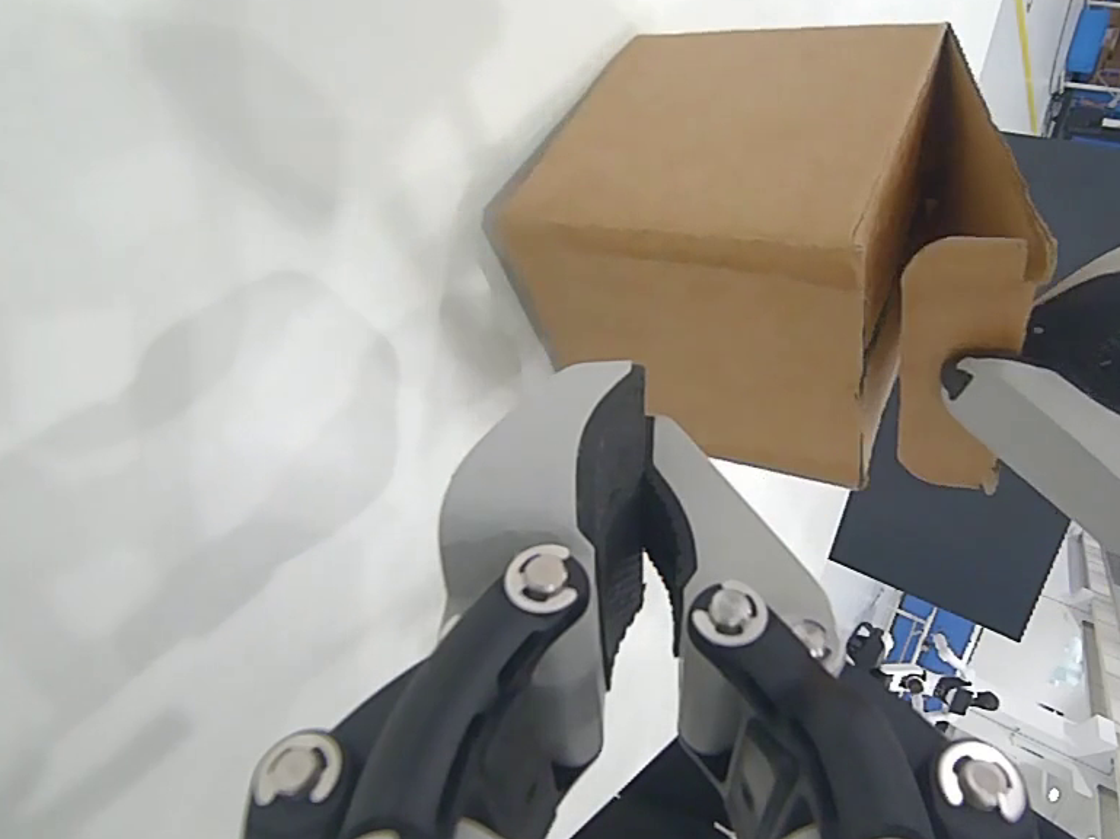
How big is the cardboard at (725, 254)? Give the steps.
Real size ≈ 12.1 cm
Endpoints: (502, 252), (1051, 258)
Size in the image = √((1051 - 502)² + (258 - 252)²) = 549 px
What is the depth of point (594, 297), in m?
0.17
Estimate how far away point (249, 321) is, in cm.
12.9
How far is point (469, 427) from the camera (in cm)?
18.9
